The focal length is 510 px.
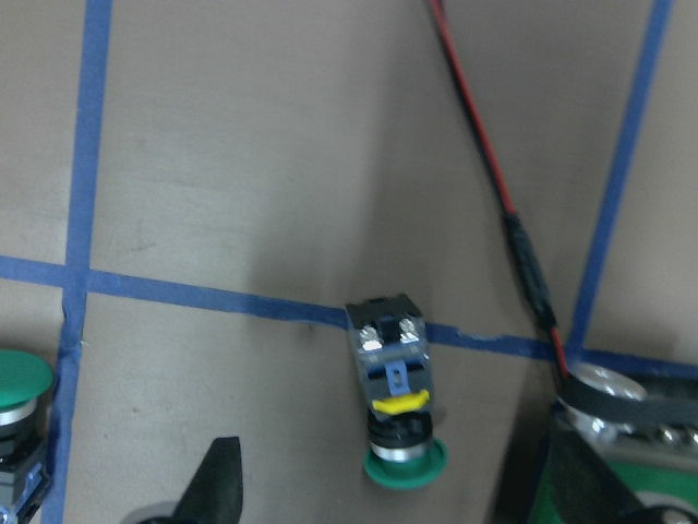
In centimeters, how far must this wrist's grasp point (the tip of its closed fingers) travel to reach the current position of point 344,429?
9.8

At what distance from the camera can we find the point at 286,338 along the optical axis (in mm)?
240

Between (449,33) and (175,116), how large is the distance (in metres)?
0.125

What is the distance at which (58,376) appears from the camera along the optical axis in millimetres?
230

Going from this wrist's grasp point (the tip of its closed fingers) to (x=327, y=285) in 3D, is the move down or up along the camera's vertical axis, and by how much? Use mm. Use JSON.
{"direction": "up", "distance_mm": 47}

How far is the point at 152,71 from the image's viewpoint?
211 millimetres

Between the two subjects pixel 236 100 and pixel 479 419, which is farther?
pixel 479 419

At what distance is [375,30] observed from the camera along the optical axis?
0.720 feet

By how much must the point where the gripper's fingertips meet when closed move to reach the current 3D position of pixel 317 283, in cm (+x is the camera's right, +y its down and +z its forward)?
(-2.8, -4.8, 7.7)

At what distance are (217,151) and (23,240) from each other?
0.301 feet

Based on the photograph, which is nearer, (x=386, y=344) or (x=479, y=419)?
(x=386, y=344)

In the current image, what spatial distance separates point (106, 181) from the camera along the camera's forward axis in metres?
0.217

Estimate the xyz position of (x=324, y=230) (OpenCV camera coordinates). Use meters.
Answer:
(-0.013, -0.015, 0.233)

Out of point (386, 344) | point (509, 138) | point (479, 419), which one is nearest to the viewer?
point (386, 344)

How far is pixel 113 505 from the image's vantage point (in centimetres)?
24.5

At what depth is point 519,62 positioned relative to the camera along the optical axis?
230mm

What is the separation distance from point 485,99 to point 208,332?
0.166 meters

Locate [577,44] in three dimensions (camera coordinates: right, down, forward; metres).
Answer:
(0.104, -0.101, 0.232)

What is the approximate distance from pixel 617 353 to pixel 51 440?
28.3 cm

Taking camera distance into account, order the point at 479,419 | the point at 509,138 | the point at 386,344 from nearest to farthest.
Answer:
1. the point at 386,344
2. the point at 509,138
3. the point at 479,419

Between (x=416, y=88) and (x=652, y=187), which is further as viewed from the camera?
(x=652, y=187)

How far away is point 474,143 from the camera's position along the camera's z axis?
234 mm

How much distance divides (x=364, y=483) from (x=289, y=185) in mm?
156

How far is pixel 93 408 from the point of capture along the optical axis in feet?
0.771

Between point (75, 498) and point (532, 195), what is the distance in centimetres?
26.3

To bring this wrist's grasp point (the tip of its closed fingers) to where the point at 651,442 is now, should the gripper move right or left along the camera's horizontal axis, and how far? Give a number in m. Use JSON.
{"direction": "right", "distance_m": 0.105}

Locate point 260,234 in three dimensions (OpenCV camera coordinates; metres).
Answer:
(-0.042, -0.014, 0.229)
